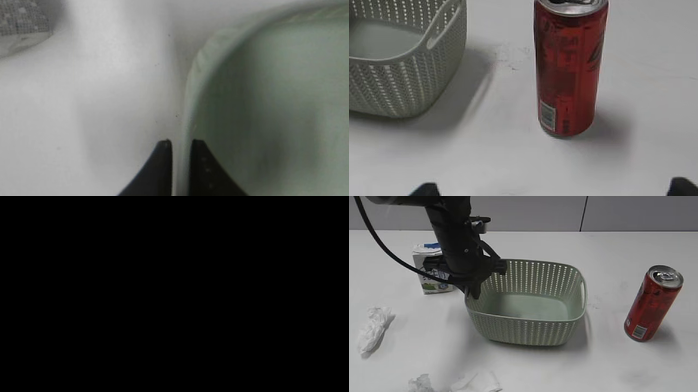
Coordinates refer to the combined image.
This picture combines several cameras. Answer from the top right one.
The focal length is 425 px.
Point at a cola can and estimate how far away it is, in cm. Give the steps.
Position in the image: (570, 55)
Edge pixels: (535, 54), (601, 57)
Size in pixels = sqrt((601 - 535)^2 + (57 - 54)^2) = 66 px
Physical size ≈ 5.1 cm
Distance = focal length * physical size / size in pixels = 425 * 5.1 / 66 = 32.8 cm
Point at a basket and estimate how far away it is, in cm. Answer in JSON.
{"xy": [370, 31], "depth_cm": 48.8}
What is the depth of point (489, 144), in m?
0.390
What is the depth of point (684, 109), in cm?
41.9
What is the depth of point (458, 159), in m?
0.378
